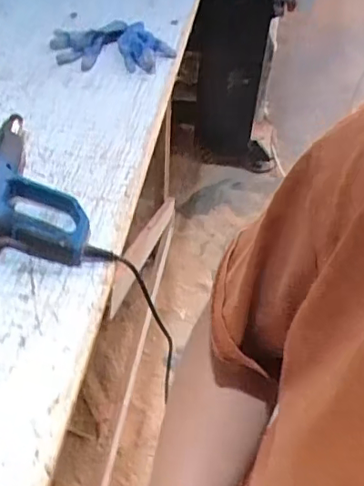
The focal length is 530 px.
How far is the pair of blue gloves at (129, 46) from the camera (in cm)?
89.7
